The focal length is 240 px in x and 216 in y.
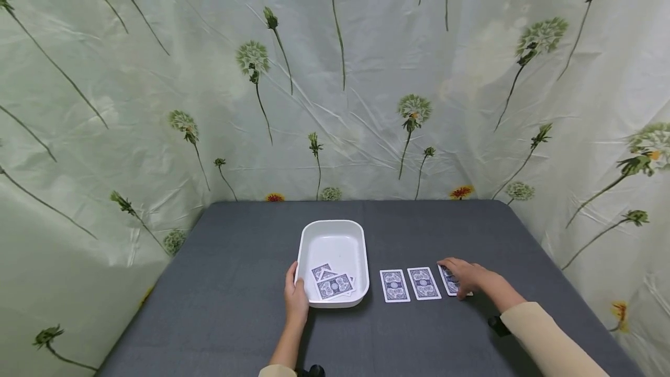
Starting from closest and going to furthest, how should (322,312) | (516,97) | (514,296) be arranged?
1. (514,296)
2. (322,312)
3. (516,97)

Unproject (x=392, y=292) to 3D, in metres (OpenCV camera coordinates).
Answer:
(0.126, 0.269, 0.575)

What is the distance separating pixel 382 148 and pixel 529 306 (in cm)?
49.4

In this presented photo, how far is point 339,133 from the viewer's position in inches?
26.83

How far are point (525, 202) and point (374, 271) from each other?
54.1 centimetres

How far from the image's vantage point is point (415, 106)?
2.007ft

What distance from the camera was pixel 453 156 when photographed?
27.60 inches

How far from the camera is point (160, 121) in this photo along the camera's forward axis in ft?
2.069

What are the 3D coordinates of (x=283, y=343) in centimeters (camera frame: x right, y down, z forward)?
(-10.0, 31.3, 44.5)

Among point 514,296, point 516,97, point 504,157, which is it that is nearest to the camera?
point 514,296

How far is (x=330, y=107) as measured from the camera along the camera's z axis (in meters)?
0.630

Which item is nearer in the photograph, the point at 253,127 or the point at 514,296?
the point at 514,296

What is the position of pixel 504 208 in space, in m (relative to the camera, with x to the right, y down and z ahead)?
(0.513, 0.067, 0.760)

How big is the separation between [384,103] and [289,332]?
0.596 metres

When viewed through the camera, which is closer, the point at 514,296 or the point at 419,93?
the point at 514,296

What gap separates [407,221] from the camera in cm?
73.8

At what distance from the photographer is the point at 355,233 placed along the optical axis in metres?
0.667

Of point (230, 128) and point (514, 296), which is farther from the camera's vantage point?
point (230, 128)

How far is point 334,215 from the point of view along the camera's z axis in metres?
0.788

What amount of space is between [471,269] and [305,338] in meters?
0.379

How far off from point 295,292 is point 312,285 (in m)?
0.100

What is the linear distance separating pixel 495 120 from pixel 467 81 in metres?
0.159

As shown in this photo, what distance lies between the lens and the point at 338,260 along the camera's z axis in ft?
2.105
